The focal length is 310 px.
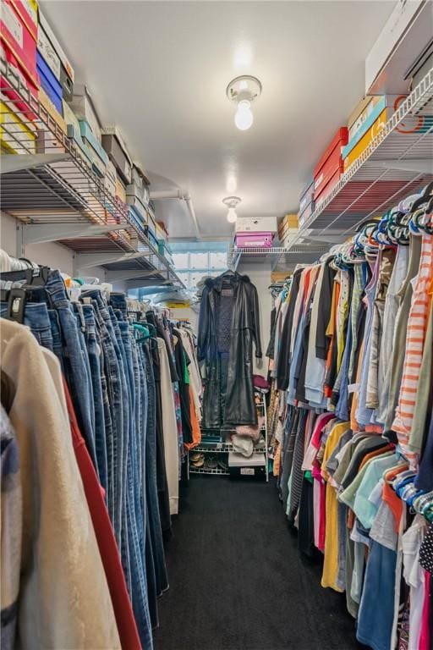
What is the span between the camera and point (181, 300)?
3.93 meters

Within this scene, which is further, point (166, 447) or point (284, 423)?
point (284, 423)

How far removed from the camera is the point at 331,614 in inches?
56.9

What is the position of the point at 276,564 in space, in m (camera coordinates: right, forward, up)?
(0.34, 1.77, -1.36)

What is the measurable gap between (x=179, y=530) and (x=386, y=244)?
6.97ft

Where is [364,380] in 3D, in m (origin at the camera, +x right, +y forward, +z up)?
(0.51, 1.08, -0.19)

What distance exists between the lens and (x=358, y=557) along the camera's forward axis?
1.25m

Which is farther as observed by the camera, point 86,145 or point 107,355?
point 86,145

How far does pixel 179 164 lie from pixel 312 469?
2.04m

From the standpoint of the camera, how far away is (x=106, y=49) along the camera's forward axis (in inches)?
50.6

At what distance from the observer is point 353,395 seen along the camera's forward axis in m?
1.18

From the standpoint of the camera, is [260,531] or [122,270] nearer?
[260,531]

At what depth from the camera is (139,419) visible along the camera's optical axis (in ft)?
3.59

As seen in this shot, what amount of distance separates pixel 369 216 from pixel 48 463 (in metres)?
2.14

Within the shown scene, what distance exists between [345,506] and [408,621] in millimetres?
426

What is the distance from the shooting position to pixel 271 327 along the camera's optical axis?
2900 millimetres

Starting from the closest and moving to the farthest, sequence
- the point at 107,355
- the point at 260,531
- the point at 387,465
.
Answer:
the point at 107,355
the point at 387,465
the point at 260,531

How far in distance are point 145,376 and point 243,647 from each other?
1209mm

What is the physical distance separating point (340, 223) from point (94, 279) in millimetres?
1616

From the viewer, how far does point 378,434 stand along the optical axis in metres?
1.25

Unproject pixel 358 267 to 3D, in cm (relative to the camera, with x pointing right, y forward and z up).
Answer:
(56, 124, 23)

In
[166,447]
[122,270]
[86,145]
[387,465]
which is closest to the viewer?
[387,465]

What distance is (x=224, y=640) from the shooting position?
1336 millimetres
